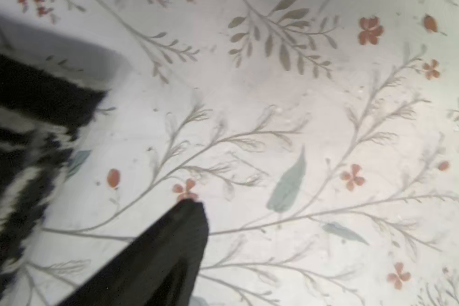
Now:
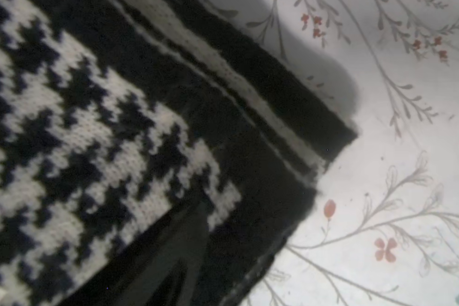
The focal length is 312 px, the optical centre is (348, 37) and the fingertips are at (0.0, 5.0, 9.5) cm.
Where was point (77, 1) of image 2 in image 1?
out of view
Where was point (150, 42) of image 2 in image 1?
out of view
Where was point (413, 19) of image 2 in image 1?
out of view
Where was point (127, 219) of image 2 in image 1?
out of view
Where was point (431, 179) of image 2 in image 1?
[211, 111]
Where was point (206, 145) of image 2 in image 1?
out of view
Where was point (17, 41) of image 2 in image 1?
out of view
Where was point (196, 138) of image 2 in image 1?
out of view
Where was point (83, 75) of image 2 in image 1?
out of view
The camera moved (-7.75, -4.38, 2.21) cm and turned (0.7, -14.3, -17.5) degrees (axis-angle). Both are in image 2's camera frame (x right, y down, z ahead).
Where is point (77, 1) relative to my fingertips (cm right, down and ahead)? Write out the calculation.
In image 1: out of view, so can't triangulate
Estimated depth ~ 10.4 cm
Right of the camera = (x - centre x) * depth / focal length = (77 - 348) * 10.4 / 312 = -9.0 cm
Down from the camera = (y - centre y) * depth / focal length = (1 - 37) * 10.4 / 312 = -1.2 cm
From the fingertips = (right, down, depth) - fingertips = (-9.0, -1.2, 10.4) - (0.0, 5.0, 9.5) = (-9.0, -6.2, 0.9) cm
Would the fingertips close on that exact spot? no
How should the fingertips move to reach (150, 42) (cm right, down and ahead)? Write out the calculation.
In image 1: out of view, so can't triangulate
Estimated depth ~ 10.6 cm
Right of the camera = (x - centre x) * depth / focal length = (150 - 348) * 10.6 / 312 = -6.7 cm
Down from the camera = (y - centre y) * depth / focal length = (42 - 37) * 10.6 / 312 = 0.2 cm
From the fingertips = (right, down, depth) - fingertips = (-6.7, 0.2, 10.6) - (0.0, 5.0, 9.5) = (-6.7, -4.8, 1.1) cm
Would the fingertips close on that exact spot? no
